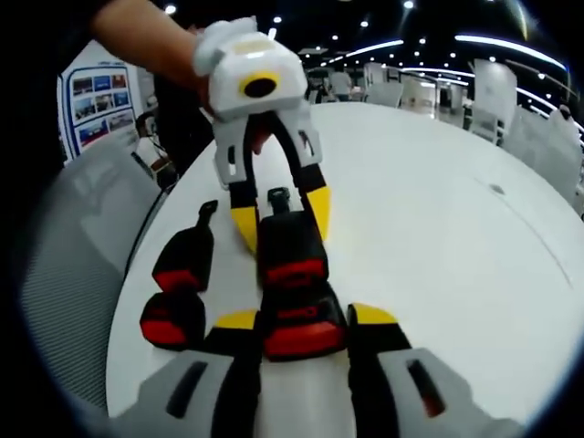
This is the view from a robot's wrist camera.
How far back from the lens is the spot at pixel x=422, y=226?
I'd say 0.177 metres.
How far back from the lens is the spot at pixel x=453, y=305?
I'd say 0.105 metres.
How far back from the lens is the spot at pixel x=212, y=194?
I'd say 0.288 metres.
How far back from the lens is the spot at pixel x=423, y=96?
I'd say 3.898 metres.
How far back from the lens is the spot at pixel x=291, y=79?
I'd say 0.105 metres.
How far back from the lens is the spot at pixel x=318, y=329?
I'd say 0.091 metres.
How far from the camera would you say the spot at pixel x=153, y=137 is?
0.850 metres.
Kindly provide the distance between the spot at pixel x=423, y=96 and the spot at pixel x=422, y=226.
Looks like 6.422 metres.
